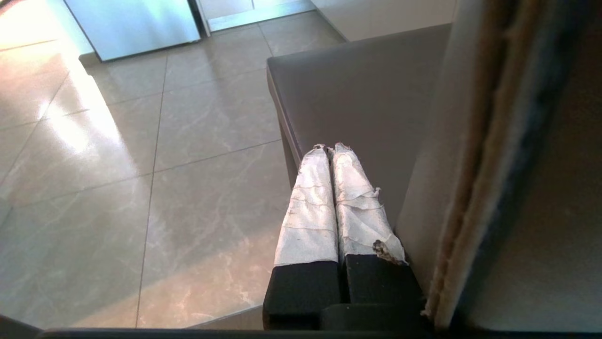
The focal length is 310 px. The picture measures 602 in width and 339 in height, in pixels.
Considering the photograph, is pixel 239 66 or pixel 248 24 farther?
pixel 248 24

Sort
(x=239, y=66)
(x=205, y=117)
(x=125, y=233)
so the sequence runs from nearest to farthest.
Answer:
(x=125, y=233), (x=205, y=117), (x=239, y=66)

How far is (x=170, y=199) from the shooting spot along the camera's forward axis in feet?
3.397

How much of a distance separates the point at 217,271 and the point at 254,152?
45.3cm

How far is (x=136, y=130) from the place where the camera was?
1.320m

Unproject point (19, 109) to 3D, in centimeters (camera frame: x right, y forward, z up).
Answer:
(-147.4, 159.1, 33.8)

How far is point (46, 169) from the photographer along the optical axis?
124.1 cm

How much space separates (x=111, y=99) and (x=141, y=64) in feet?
1.071

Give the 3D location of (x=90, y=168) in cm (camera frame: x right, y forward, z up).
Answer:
(-83.3, 120.2, 2.0)

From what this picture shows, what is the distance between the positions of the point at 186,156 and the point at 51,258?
1.719ft

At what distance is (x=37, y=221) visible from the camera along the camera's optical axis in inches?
41.66

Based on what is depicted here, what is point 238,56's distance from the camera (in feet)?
5.286

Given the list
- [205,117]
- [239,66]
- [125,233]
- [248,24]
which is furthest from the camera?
[248,24]

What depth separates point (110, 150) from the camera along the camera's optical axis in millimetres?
1258

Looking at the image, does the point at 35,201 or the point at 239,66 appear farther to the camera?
the point at 239,66

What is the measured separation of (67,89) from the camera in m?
1.664

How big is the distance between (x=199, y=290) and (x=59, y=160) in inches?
37.11

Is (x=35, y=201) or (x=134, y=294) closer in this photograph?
(x=134, y=294)

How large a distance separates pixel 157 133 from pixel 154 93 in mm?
323

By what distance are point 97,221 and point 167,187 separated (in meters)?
0.250

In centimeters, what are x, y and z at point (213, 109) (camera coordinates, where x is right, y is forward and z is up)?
(-38.3, 133.8, 28.2)

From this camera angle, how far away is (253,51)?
162.4 cm

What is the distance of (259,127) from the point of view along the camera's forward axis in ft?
3.974
